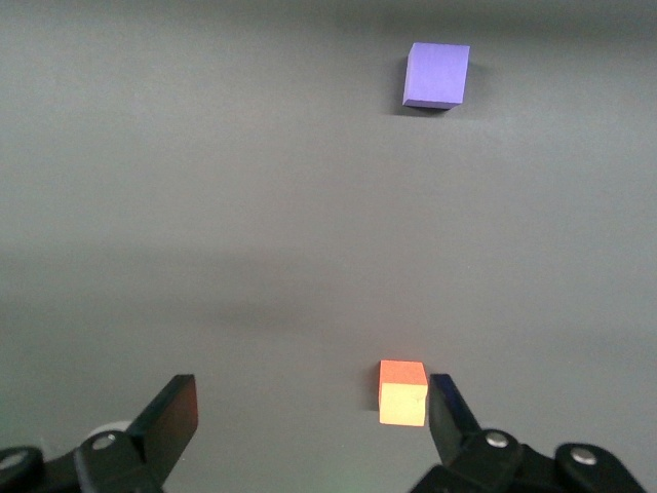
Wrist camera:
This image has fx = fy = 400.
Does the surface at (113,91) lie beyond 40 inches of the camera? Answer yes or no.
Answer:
no
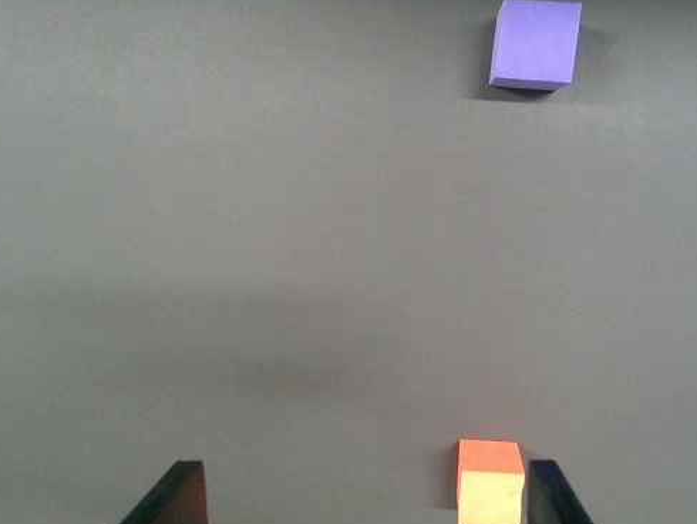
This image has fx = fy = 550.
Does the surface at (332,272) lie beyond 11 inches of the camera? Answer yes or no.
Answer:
yes
